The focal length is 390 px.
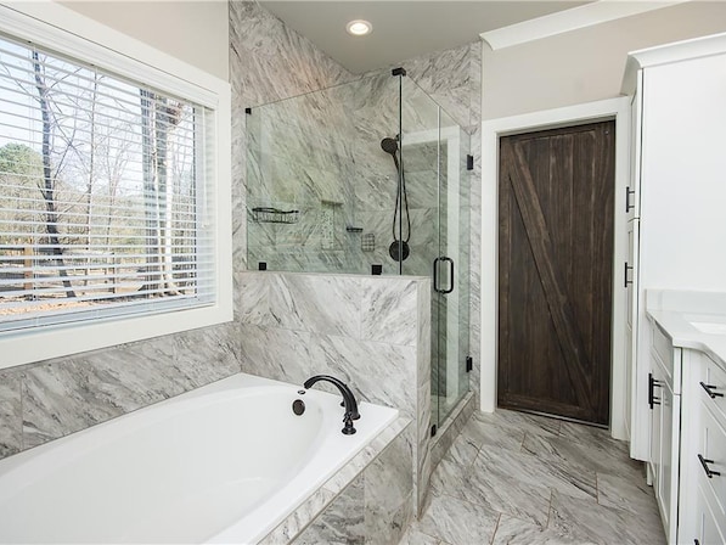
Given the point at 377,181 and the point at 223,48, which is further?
the point at 377,181

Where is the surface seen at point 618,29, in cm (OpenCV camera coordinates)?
(166, -158, 252)

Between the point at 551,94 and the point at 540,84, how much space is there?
0.11 meters

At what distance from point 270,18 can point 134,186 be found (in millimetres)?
1505

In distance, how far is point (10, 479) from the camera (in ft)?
4.10

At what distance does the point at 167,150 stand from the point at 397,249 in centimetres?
134

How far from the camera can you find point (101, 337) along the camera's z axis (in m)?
1.65

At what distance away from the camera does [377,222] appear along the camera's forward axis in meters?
2.59

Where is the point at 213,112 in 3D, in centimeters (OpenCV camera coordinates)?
(-83, -89, 216)

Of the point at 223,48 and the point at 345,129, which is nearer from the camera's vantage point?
the point at 223,48

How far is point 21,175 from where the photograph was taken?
147cm

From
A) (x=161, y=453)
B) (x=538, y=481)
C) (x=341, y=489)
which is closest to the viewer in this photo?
(x=341, y=489)

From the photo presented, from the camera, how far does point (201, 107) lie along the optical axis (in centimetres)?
213

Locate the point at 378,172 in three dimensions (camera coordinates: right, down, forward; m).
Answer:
(0.11, -0.68, 2.64)

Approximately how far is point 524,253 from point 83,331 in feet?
9.14

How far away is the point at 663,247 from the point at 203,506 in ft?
8.16

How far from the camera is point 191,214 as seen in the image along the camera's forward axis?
2.11 metres

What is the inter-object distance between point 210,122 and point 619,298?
2780 mm

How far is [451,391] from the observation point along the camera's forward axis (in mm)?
2653

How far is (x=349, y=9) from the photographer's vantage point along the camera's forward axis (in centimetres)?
254

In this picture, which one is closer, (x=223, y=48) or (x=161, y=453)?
(x=161, y=453)

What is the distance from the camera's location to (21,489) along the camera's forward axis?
4.08 ft

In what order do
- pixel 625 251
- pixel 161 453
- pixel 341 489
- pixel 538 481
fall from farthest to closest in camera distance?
pixel 625 251 → pixel 538 481 → pixel 161 453 → pixel 341 489
